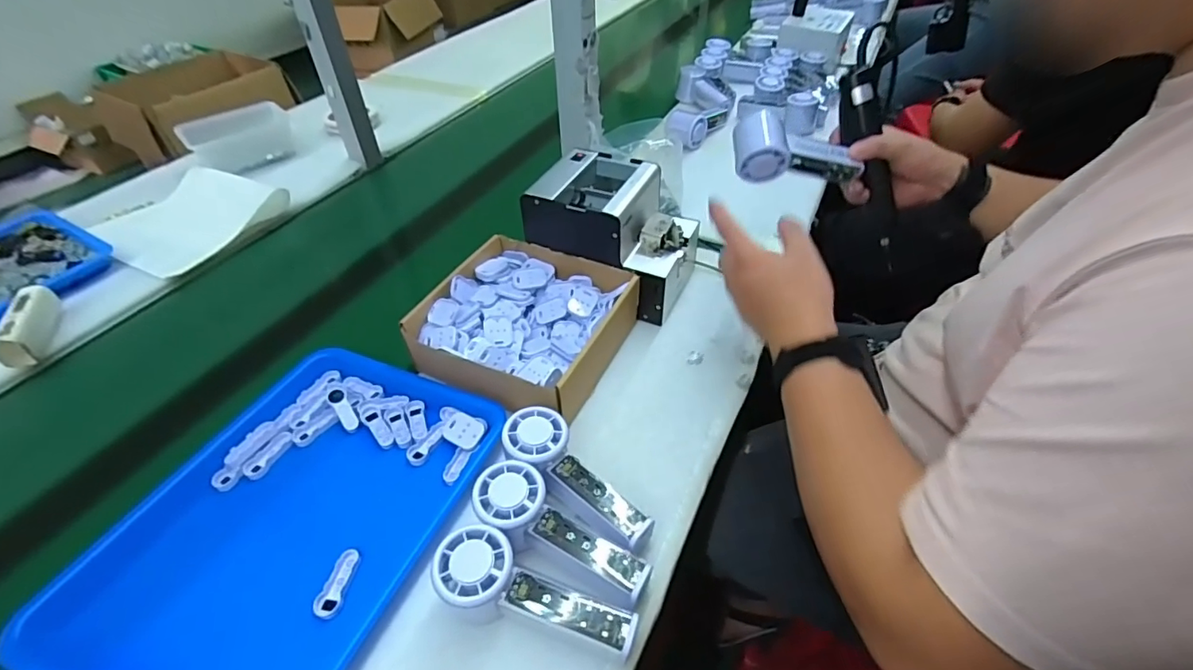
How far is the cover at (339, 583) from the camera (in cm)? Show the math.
Edges: (357, 550), (318, 618)
Real size parallel to the image plane ≈ 6.3 cm
Size in pixels = √((357 - 318)² + (618 - 550)²) = 78 px
Focal length ≈ 530 px
Distance = focal length × real size / size in pixels = 530 × 6.3 / 78 = 42.8 cm
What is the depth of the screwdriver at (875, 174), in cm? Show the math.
Edges: (860, 70), (887, 269)
Real size parallel to the image plane ≈ 24.5 cm
Size in pixels = √((887 - 860)² + (269 - 70)²) = 201 px
Distance = focal length × real size / size in pixels = 530 × 24.5 / 201 = 64.6 cm
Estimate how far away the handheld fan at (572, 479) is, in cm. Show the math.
Edges: (512, 413), (647, 536)
Real size parallel to the image plane ≈ 16.0 cm
Size in pixels = √((647 - 512)² + (536 - 413)²) = 183 px
Distance = focal length × real size / size in pixels = 530 × 16.0 / 183 = 46.3 cm
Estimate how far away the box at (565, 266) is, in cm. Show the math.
Edges: (420, 300), (614, 358)
Real size parallel to the image plane ≈ 22.9 cm
Size in pixels = √((614 - 420)² + (358 - 300)²) = 202 px
Distance = focal length × real size / size in pixels = 530 × 22.9 / 202 = 60.1 cm
